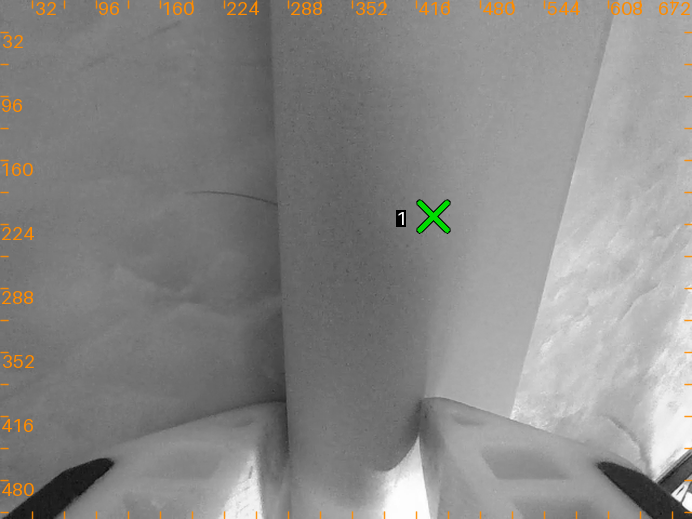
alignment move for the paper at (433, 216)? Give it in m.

right: 0.016 and up: 0.039

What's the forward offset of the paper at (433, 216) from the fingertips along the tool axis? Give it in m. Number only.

0.009

